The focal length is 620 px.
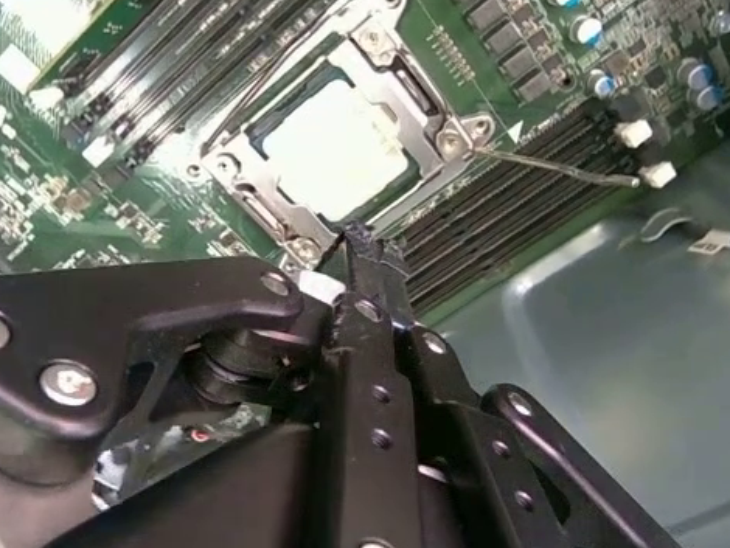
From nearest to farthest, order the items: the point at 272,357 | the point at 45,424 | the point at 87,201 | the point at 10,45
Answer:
the point at 45,424
the point at 272,357
the point at 10,45
the point at 87,201

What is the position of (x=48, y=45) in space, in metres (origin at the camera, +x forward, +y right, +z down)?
(0.208, -0.109, -0.079)

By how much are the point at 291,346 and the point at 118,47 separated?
14.8cm

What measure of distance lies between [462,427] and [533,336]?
5.97 inches

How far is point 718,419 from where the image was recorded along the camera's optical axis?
0.171 meters

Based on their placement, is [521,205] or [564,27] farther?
[521,205]

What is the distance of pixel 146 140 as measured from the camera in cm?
22.4

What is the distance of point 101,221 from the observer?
0.242m

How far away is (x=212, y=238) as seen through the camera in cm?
24.9

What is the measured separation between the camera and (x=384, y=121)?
0.223 metres

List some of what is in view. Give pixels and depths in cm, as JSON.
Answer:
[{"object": "thin metal locking lever", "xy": [555, 166], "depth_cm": 23.8}, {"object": "silver cpu cover", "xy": [429, 100], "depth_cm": 22.5}]

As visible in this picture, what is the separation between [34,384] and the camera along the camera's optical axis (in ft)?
0.209

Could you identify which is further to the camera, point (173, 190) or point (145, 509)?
point (173, 190)

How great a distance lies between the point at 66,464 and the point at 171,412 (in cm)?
3.3

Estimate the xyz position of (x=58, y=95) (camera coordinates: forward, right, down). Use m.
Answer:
(0.199, -0.101, -0.059)

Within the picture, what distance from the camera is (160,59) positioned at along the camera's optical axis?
8.29 inches

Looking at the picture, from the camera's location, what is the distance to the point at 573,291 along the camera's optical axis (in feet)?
0.803
